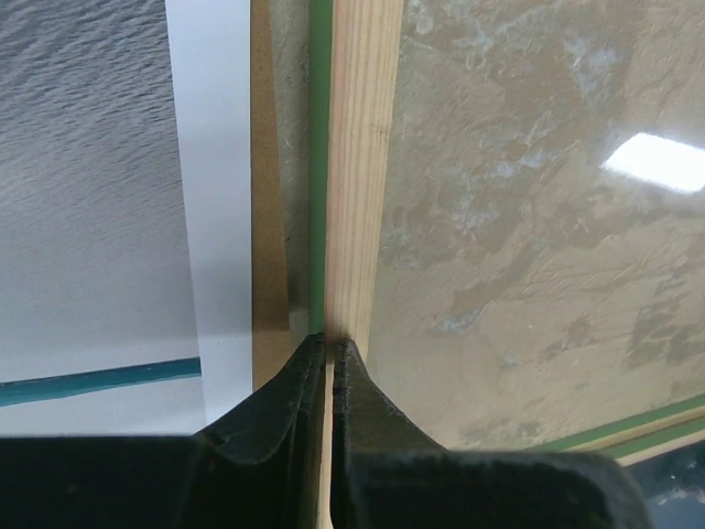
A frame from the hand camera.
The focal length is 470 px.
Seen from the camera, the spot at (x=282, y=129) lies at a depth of twelve centimetres.
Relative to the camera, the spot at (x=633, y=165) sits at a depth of sixteen centimetres.
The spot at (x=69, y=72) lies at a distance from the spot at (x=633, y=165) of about seventeen centimetres.
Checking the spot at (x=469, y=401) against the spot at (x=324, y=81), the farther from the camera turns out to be the spot at (x=469, y=401).
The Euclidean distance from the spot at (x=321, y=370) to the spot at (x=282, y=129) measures six centimetres.
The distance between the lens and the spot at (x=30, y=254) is eleven centimetres.
